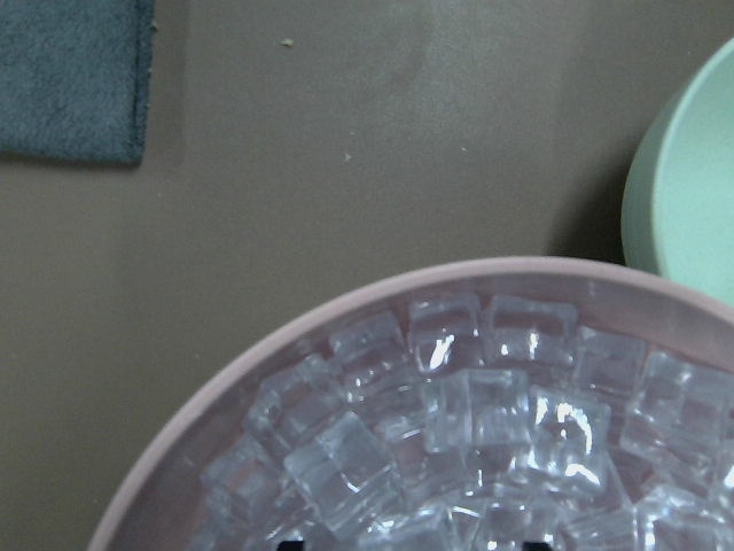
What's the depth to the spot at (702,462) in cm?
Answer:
~13.9 centimeters.
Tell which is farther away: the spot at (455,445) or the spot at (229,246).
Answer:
The spot at (229,246).
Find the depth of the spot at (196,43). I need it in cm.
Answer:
~20.5 centimeters.
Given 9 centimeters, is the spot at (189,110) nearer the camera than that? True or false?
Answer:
False.
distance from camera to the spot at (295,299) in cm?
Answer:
~20.9 centimeters.
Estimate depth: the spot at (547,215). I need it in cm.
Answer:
~21.5 centimeters.
